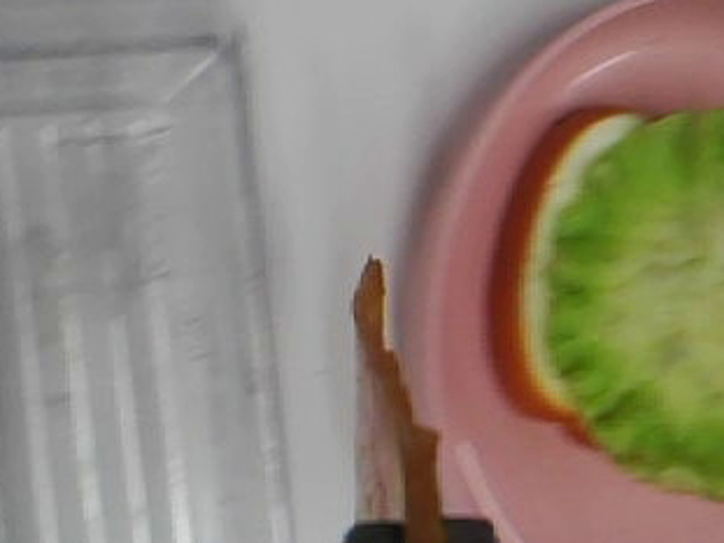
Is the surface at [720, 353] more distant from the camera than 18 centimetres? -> yep
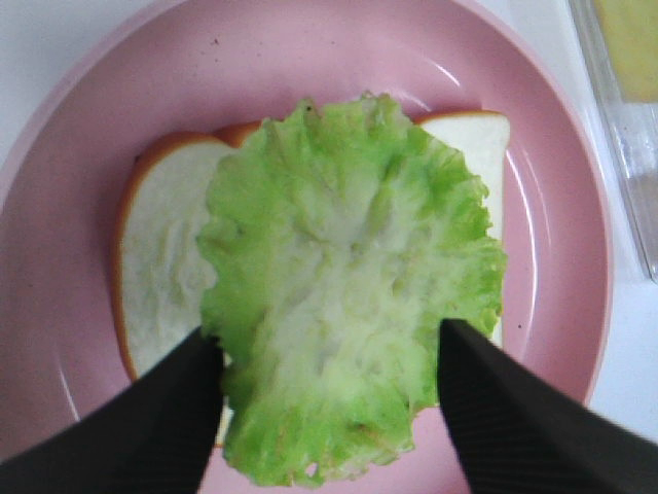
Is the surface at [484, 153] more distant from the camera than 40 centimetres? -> nope
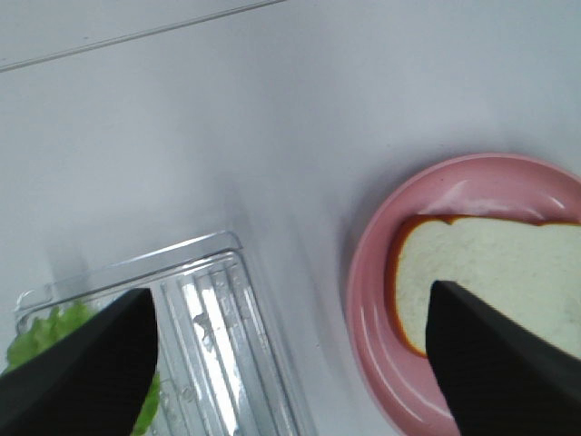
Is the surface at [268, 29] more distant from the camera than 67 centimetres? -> nope
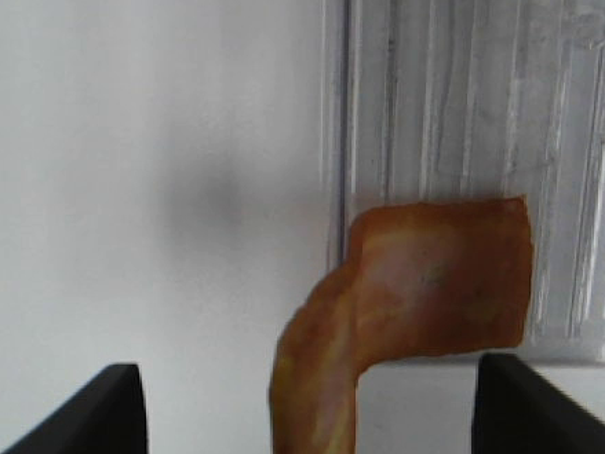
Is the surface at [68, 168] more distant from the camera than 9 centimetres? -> yep
